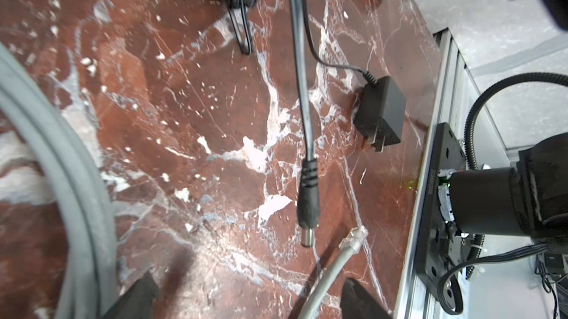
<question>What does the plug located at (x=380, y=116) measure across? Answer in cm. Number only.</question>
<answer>4.3</answer>
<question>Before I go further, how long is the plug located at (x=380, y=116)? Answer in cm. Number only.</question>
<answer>6.1</answer>
